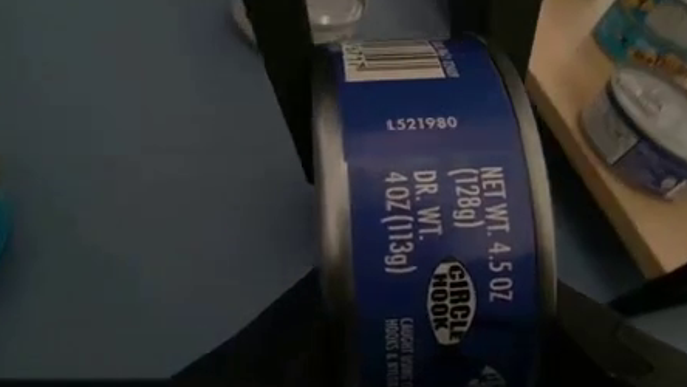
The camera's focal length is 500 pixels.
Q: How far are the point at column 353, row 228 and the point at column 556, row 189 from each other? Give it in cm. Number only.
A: 28.2
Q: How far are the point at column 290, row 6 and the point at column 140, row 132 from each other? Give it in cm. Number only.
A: 17.1
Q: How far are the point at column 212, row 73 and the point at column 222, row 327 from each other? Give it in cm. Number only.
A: 14.8
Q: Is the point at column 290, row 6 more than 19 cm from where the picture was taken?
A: no
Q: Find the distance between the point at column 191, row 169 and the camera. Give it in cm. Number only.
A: 24.5
